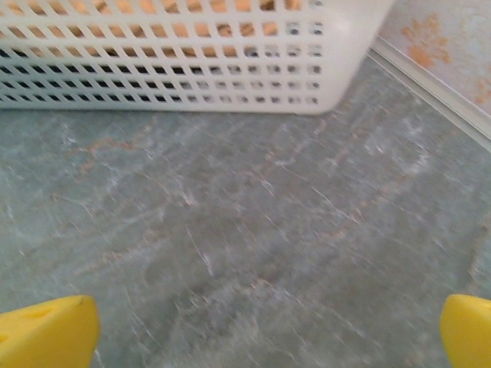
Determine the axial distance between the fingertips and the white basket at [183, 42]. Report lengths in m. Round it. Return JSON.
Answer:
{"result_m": 0.11}
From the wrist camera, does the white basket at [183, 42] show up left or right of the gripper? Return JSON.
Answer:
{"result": "left"}
